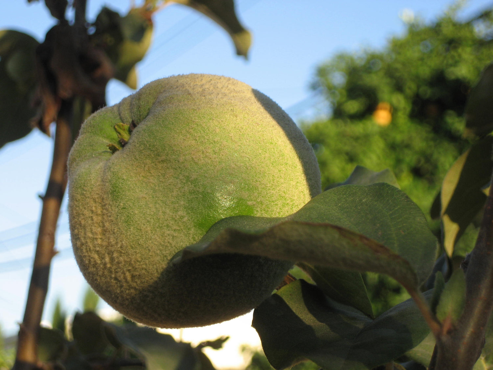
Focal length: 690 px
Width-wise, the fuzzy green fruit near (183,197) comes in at 3.3 in.
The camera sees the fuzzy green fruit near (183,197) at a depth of 8.7 in.
